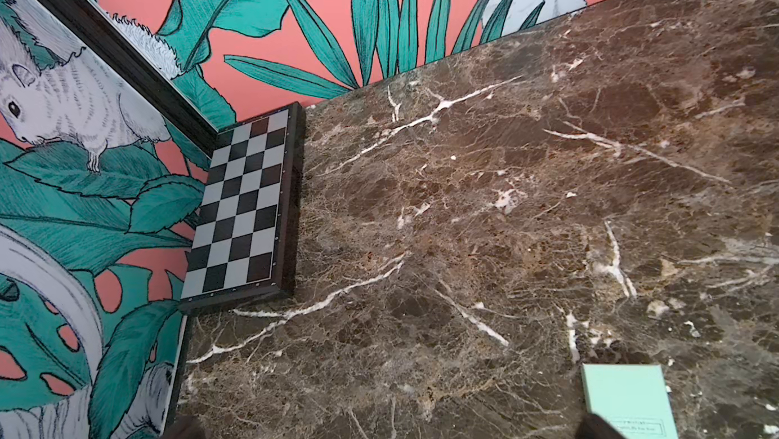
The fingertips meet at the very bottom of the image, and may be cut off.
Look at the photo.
What distance is the black-and-white chessboard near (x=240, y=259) from the robot's fingertips? Roughly is fine.
Answer: 410 millimetres
